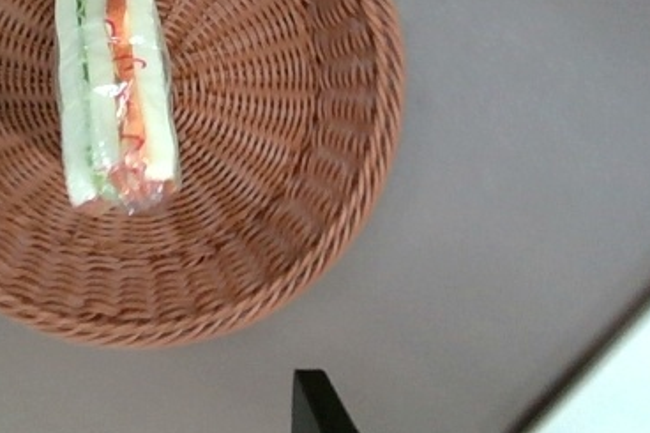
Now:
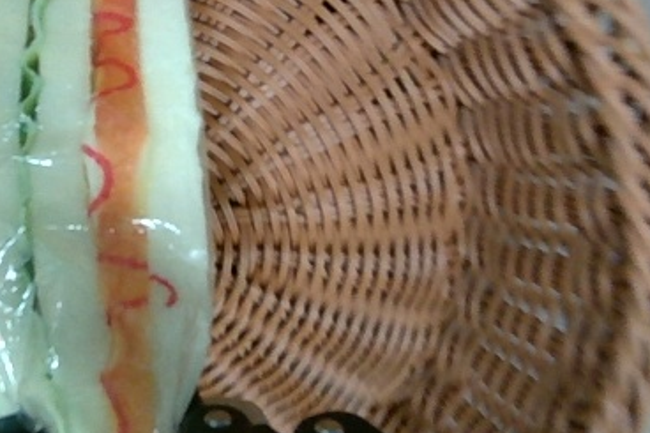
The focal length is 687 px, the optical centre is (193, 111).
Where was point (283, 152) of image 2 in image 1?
[207, 19]
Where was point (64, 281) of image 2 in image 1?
[118, 66]
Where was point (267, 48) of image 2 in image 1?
out of view
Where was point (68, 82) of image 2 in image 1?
out of view
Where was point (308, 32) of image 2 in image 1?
out of view
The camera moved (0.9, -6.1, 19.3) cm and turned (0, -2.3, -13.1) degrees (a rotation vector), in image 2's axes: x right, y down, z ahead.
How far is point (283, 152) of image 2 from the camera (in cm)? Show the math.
Match in image 1: (207, 19)
Lens distortion: small
Without the rotation = (207, 19) rotated by (0, 2.3, 13.1) degrees = (255, 28)
Disparity in y = 28 - 152 = -124 px
Pixels from centre = 28 - 111 = -83 px
Depth = (focal length × move down - pixels from centre × move ahead) / disparity = (687 × (-6.1) - (-83) × 19.3) / (-124) = (-4190.7 - (-1601.9)) / (-124) = -2588.8 / (-124) = 20.9 cm
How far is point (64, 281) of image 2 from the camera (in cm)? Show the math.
Match in image 1: (118, 66)
Lens distortion: small
Without the rotation = (118, 66) rotated by (0, 2.3, 13.1) degrees = (158, 54)
Disparity in y = 54 - 281 = -227 px
Pixels from centre = 54 - 111 = -57 px
Depth = (focal length × move down - pixels from centre × move ahead) / disparity = (687 × (-6.1) - (-57) × 19.3) / (-227) = (-4190.7 - (-1100.1)) / (-227) = -3090.6 / (-227) = 13.6 cm
